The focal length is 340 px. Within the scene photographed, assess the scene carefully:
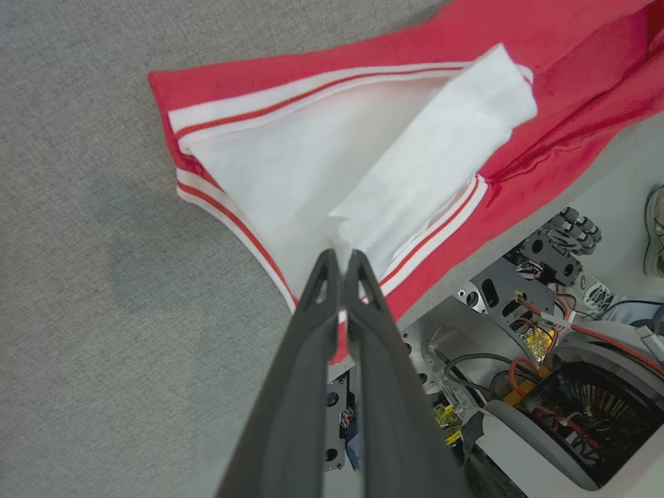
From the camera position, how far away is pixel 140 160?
0.569 feet

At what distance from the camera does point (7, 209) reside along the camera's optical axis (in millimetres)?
161

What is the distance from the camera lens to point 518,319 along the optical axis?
2.280ft

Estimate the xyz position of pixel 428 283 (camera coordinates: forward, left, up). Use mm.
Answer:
(260, -74, -26)

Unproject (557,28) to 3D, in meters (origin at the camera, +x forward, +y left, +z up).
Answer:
(0.212, -0.149, 0.146)

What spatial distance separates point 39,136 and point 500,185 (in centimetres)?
27.8

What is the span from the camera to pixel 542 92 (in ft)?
0.772

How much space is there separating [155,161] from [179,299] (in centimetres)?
8.2

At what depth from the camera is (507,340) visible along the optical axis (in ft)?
1.556

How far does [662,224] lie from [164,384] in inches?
52.53

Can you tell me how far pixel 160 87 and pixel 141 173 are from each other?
0.149 ft

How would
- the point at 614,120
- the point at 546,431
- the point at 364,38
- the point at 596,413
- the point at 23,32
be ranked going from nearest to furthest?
the point at 23,32 < the point at 364,38 < the point at 614,120 < the point at 546,431 < the point at 596,413

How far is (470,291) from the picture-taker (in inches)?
24.53

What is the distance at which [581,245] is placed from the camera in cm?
62.3

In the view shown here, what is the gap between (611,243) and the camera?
0.972 metres

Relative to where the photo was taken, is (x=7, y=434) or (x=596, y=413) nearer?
(x=7, y=434)

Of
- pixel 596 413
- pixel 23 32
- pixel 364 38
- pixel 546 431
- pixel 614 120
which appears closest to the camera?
pixel 23 32

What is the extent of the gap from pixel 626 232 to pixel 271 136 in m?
1.218

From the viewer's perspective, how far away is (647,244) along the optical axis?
40.67 inches

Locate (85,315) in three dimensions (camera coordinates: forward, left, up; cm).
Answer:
(18.8, 13.9, -3.7)

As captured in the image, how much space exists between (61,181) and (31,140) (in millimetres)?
22

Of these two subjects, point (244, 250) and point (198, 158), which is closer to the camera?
point (198, 158)

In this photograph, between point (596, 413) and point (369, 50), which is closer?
point (369, 50)
